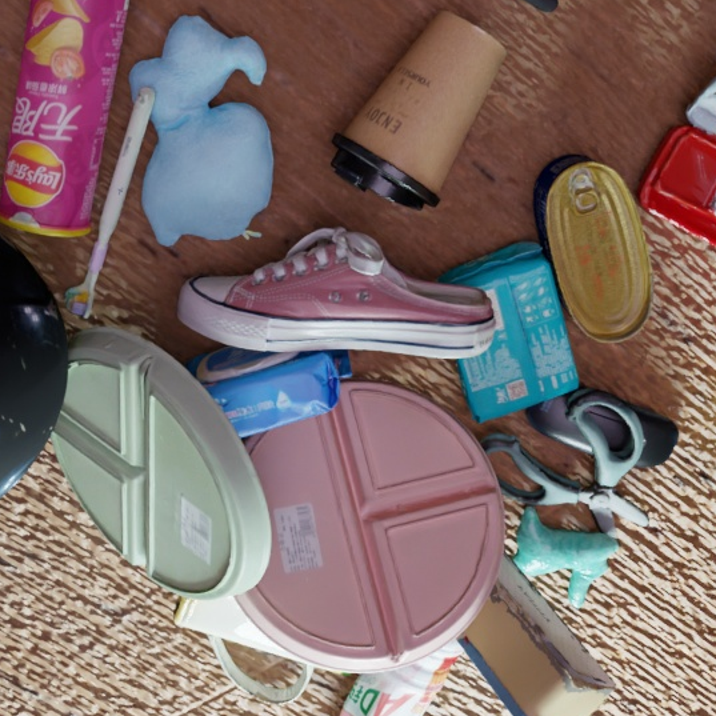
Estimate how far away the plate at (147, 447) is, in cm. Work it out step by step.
Edge pixels: (76, 333), (242, 592)
Actual size across the view ≈ 22.7 cm
Size in pixels = √((242 - 76)² + (592 - 333)²) = 308 px
Focal length ≈ 1220 px
Depth = focal length × actual size / size in pixels = 1220 × 22.7 / 308 = 89.9 cm
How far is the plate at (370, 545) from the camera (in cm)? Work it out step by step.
Edge pixels: (363, 380), (363, 673)
Actual size across the view ≈ 22.6 cm
Size in pixels = 673 - 380 = 293 px
Depth = focal length × actual size / size in pixels = 1220 × 22.6 / 293 = 94.1 cm
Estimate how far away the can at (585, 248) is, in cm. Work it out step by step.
Edge pixels: (570, 154), (620, 341)
Actual size across the view ≈ 15.2 cm
Size in pixels = √((620 - 570)² + (341 - 154)²) = 194 px
Depth = focal length × actual size / size in pixels = 1220 × 15.2 / 194 = 95.6 cm
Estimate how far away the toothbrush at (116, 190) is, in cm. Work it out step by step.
Edge pixels: (144, 86), (74, 315)
Actual size across the view ≈ 17.9 cm
Size in pixels = √((144 - 74)² + (315 - 86)²) = 239 px
Depth = focal length × actual size / size in pixels = 1220 × 17.9 / 239 = 91.4 cm
